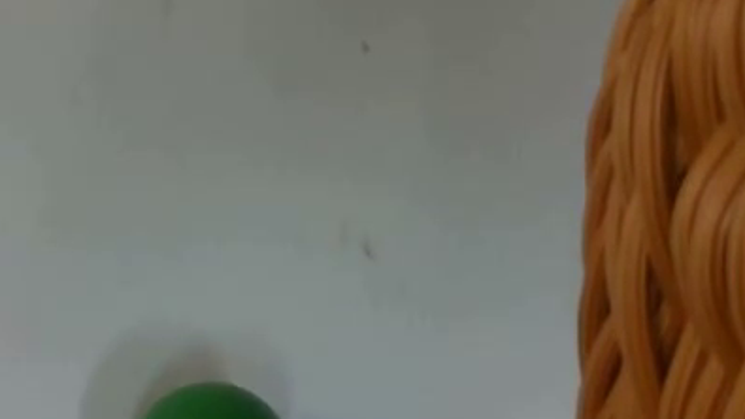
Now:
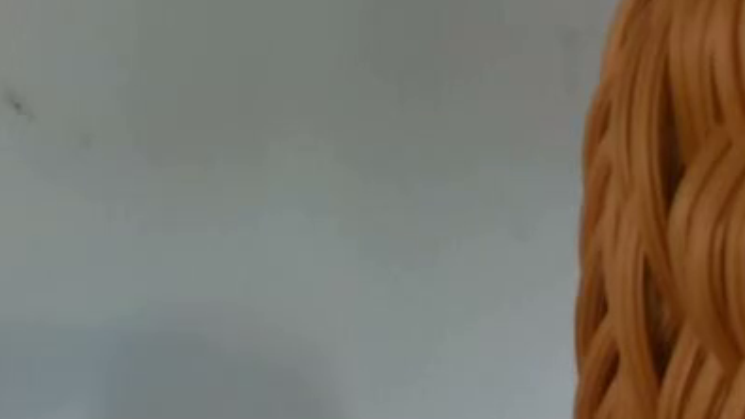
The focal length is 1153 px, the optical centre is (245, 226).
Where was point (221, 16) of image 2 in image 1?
[508, 223]
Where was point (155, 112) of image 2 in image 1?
[451, 283]
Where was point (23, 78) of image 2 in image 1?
[376, 237]
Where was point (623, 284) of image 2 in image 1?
moved
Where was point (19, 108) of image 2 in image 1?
[369, 258]
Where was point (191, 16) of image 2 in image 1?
[489, 218]
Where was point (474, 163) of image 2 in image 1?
hidden
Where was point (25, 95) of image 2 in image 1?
[374, 250]
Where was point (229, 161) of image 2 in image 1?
[488, 333]
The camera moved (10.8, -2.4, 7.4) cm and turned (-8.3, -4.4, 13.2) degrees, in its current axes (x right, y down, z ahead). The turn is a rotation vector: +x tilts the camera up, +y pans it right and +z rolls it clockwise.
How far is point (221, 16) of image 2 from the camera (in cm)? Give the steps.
Same point in image 1: (508, 223)
Lens distortion: small
With the camera's turn undone = (508, 223) rotated by (8.3, 4.4, -13.2) degrees = (579, -19)
Disparity in x = 579 - 221 = 358 px
Pixels from centre = 579 - 245 = 334 px
Depth = (focal length * move right - pixels from centre * move ahead) / disparity = (1153 * 10.8 - 334 * 7.4) / 358 = (12452.4 - 2471.6) / 358 = 9980.8 / 358 = 27.9 cm
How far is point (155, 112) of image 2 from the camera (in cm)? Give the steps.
Same point in image 1: (451, 283)
Lens distortion: small
With the camera's turn undone = (451, 283) rotated by (8.3, 4.4, -13.2) degrees = (533, 56)
Disparity in x = 533 - 155 = 378 px
Pixels from centre = 533 - 245 = 288 px
Depth = (focal length * move right - pixels from centre * move ahead) / disparity = (1153 * 10.8 - 288 * 7.4) / 378 = (12452.4 - 2131.2) / 378 = 10321.2 / 378 = 27.3 cm
